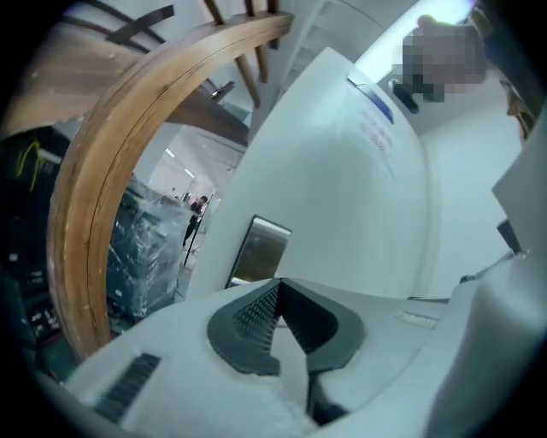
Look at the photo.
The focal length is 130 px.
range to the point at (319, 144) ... 25 centimetres.
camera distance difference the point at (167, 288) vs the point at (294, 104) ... 64 centimetres.
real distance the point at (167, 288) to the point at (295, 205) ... 135 centimetres.
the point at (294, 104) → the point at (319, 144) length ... 11 centimetres.
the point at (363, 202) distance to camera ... 28 centimetres.
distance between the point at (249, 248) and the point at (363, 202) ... 29 centimetres.
